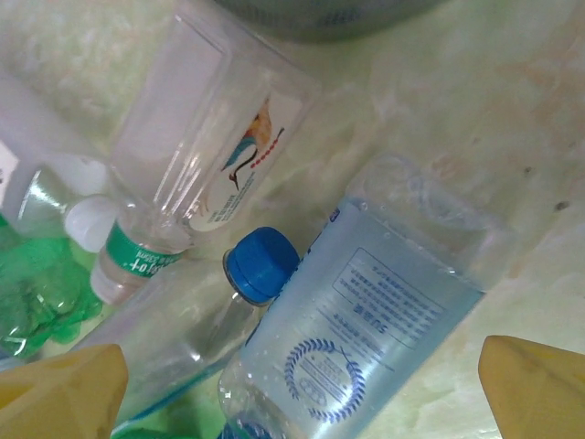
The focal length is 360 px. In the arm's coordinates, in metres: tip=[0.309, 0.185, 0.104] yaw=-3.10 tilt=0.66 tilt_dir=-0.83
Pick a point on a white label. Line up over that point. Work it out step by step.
White label: at (260, 145)
Where the gripper would land: (339, 333)
Gap right in the picture: about -0.044 m
Gap up in the picture: about 0.074 m
Picture right, in the arm's axes = (cos(yaw), sin(yaw)) = (cos(-3.10), sin(-3.10)) = (-0.999, -0.042)
Picture up, in the arm's axes = (-sin(yaw), cos(yaw)) = (0.042, -0.999)
Move = gap right * picture right + gap up * picture up = -0.044 * (-0.999, -0.042) + 0.074 * (0.042, -0.999) = (0.047, -0.072) m
Target = tip + move = (0.309, 0.185) + (0.047, -0.072) = (0.356, 0.113) m
Distance to move = sqrt(0.047^2 + (-0.072)^2) = 0.086 m
Already lined up (within 0.02 m)? 0.086 >= 0.02, so no
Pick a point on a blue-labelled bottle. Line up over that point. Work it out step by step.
Blue-labelled bottle: at (403, 260)
Where the gripper would land: (339, 333)
Gap right in the picture: about 0.020 m
Gap up in the picture: about 0.024 m
Picture right, in the arm's axes = (cos(yaw), sin(yaw)) = (cos(-3.10), sin(-3.10)) = (-0.999, -0.042)
Picture up, in the arm's axes = (-sin(yaw), cos(yaw)) = (0.042, -0.999)
Move = gap right * picture right + gap up * picture up = 0.020 * (-0.999, -0.042) + 0.024 * (0.042, -0.999) = (-0.019, -0.025) m
Target = tip + move = (0.309, 0.185) + (-0.019, -0.025) = (0.290, 0.160) m
Distance to move = sqrt((-0.019)^2 + (-0.025)^2) = 0.031 m
Already lined up (within 0.02 m)? 0.031 >= 0.02, so no
